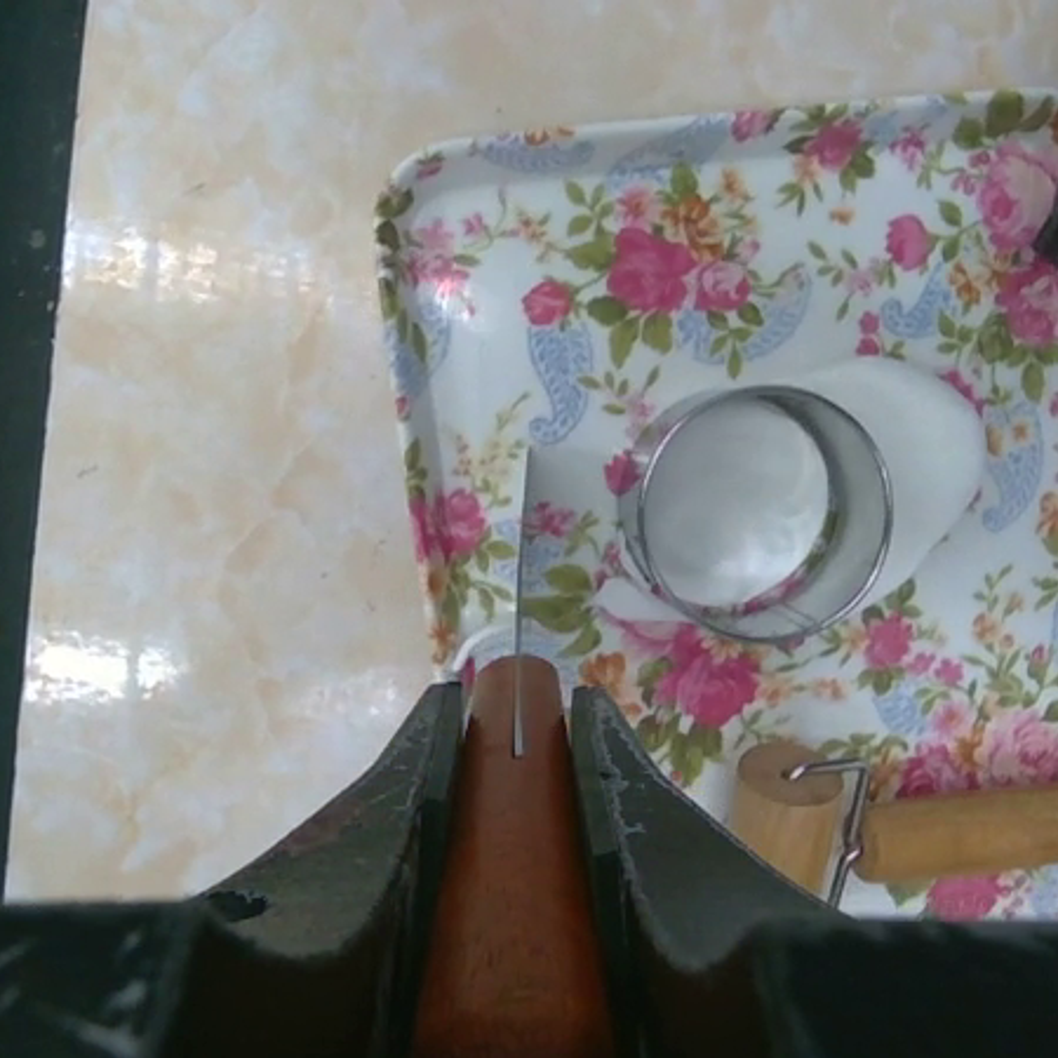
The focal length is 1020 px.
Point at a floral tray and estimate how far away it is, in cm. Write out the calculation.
Position in the image: (635, 264)
Edge pixels: (730, 113), (780, 734)
Apparent size = √((780 - 730)² + (734 - 113)²) = 623 px
True size ≈ 18.3 cm
Depth = focal length × true size / apparent size = 1020 × 18.3 / 623 = 30.0 cm
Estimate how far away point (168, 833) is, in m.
0.298
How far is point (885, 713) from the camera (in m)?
0.324
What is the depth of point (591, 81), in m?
0.281
